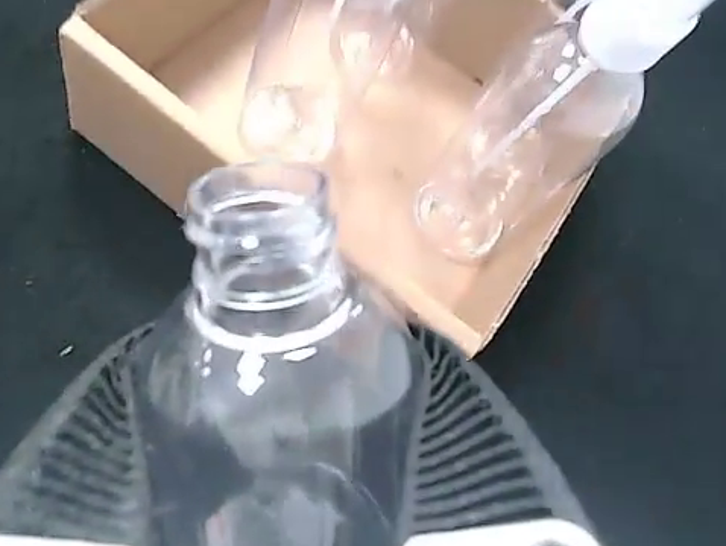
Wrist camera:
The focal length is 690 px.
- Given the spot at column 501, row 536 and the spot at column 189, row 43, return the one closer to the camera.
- the spot at column 501, row 536
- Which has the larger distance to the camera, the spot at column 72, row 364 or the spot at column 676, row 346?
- the spot at column 676, row 346
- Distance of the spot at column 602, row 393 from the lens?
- 26.1 cm
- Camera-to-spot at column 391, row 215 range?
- 26.1 cm
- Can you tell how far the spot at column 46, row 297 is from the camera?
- 21.1 cm
